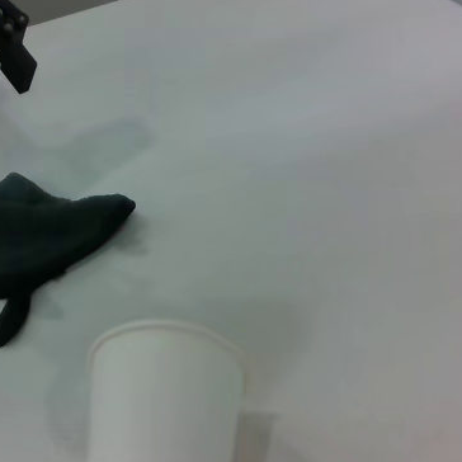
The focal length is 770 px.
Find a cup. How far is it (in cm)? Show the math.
Position in the image: (161, 444)
Opposite edges: (89, 442), (234, 446)
Span in pixels = √((234 − 89)² + (446 − 442)²) = 145 px
True span ≈ 6.1 cm
Distance from the camera = focal length × true span / span in pixels = 770 × 6.1 / 145 = 32.4 cm
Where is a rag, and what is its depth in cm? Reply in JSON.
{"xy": [12, 240], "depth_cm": 49.3}
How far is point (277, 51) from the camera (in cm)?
62.3
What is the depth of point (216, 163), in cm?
53.0
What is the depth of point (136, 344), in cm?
32.7
